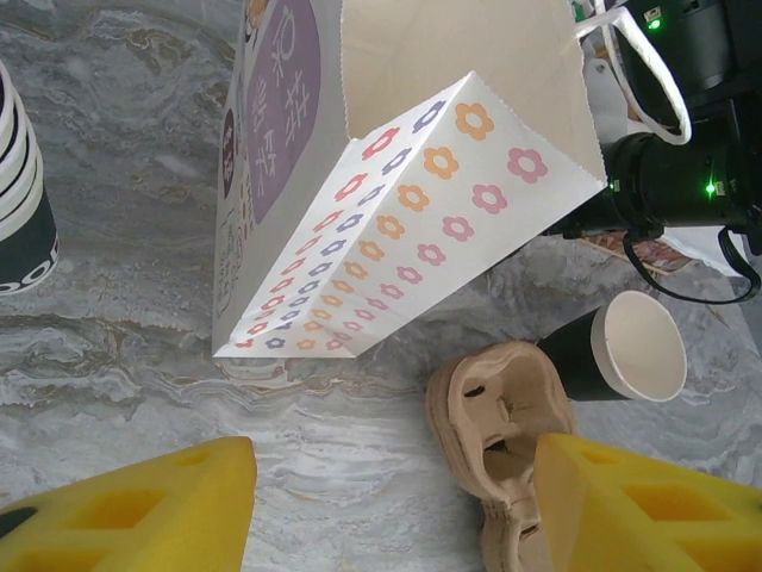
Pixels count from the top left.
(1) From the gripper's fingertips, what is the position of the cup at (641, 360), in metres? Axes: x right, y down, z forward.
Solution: (0.217, 0.028, 0.306)
